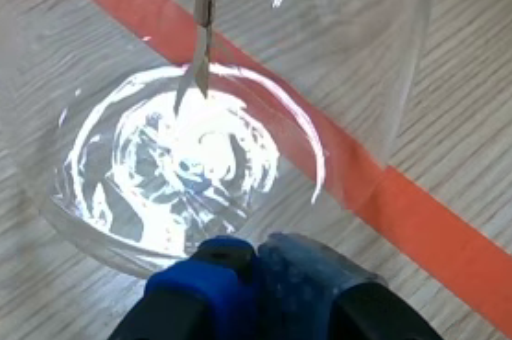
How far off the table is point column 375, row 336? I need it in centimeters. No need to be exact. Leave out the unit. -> 7
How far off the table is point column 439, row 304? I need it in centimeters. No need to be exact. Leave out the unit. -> 0
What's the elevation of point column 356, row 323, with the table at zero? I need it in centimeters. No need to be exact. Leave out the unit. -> 7
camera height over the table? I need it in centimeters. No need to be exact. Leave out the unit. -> 15
